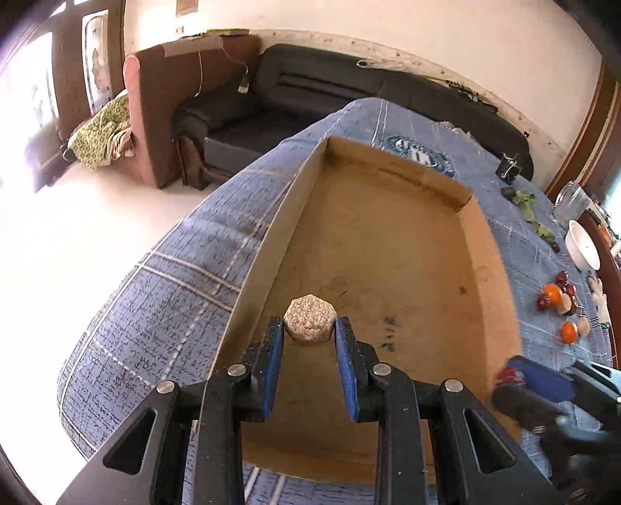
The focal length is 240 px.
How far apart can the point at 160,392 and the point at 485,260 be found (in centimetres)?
27.6

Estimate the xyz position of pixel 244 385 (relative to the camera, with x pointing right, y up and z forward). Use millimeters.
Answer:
(-22, -42, 71)

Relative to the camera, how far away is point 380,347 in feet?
0.49

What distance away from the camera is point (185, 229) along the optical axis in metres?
0.18

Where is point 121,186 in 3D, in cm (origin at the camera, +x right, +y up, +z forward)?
(-132.3, 52.9, 123.6)

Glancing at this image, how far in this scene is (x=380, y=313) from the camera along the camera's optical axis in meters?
0.17

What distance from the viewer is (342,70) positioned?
40.20 inches

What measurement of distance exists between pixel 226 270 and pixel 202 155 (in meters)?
1.24

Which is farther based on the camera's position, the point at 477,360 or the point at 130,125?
the point at 130,125

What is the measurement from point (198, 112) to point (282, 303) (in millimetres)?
1244

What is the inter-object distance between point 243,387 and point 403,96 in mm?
1415

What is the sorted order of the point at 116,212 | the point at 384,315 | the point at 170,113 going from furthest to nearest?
the point at 116,212, the point at 170,113, the point at 384,315

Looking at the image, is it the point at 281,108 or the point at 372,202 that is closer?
the point at 372,202

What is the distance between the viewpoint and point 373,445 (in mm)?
109

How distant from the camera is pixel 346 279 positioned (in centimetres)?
17.7

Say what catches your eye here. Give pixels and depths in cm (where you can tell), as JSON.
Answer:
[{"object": "shallow cardboard tray", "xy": [485, 241], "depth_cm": 20.7}, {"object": "white bowl", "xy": [582, 245]}, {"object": "small dark clip", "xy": [509, 167]}, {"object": "black sofa", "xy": [311, 89], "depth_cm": 112.8}, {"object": "blue checked cloth", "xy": [163, 295], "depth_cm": 13.9}]

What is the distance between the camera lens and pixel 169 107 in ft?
3.03

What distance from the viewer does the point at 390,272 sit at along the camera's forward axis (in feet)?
0.62
